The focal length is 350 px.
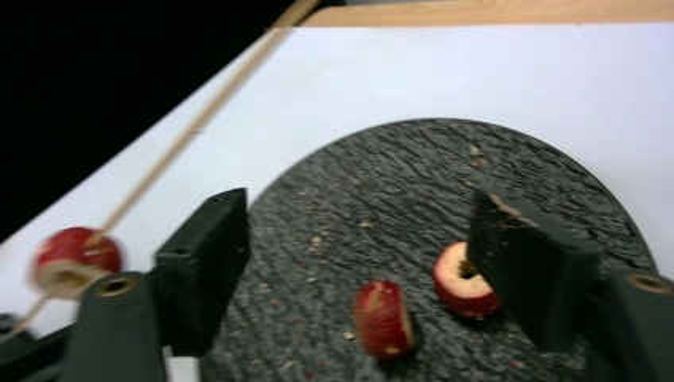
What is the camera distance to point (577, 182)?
0.520ft

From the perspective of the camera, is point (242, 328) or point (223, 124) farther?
point (223, 124)

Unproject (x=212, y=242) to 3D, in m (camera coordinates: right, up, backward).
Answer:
(-0.027, -0.011, -0.075)

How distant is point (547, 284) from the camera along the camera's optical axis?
0.228ft

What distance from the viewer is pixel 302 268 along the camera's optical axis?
0.200 metres

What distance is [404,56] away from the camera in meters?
0.339

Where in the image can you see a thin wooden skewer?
[191, 132]

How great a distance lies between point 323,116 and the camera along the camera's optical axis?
0.320 meters

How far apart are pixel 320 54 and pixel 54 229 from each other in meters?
0.356

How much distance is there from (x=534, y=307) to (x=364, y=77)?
11.82 inches

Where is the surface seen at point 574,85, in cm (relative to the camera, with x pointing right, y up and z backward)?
(16.0, 7.1, -23.0)

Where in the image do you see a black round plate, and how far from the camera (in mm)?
(414, 183), 207 mm

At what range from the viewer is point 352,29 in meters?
0.431

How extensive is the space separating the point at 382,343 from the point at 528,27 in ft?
0.962

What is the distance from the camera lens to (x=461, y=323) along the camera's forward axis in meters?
0.149

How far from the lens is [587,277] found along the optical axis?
65mm

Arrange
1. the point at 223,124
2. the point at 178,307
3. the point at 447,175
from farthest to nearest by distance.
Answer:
the point at 223,124 → the point at 447,175 → the point at 178,307

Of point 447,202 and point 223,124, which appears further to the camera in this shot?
point 223,124

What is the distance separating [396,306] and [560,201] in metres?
0.092
